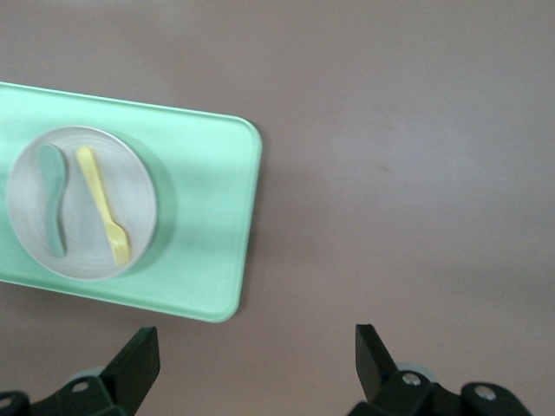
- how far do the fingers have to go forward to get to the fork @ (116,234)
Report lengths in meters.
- Roughly 0.275 m.
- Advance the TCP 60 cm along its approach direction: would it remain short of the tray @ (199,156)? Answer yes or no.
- No.
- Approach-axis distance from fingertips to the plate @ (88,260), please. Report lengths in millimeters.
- Approx. 287 mm.
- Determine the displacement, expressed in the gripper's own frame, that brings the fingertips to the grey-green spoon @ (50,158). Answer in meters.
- Move 0.277 m left, 0.094 m up and 0.274 m forward.
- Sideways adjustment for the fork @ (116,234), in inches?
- From here, 7.8 in left.
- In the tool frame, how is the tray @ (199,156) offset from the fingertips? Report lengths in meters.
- In the end effector's frame, the offset from the fingertips to the tray @ (199,156) is 0.087 m left, 0.096 m up and 0.273 m forward.
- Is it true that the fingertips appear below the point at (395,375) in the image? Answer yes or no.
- No.
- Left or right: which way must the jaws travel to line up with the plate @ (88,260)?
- For the plate @ (88,260), it's left.
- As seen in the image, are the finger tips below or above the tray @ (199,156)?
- The finger tips appear below the tray @ (199,156) in the image.
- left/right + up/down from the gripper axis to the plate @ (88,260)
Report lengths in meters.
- In the gripper's own frame, pointing the fingers straight at the plate @ (88,260) calls for a shift of 0.246 m left and 0.043 m down.
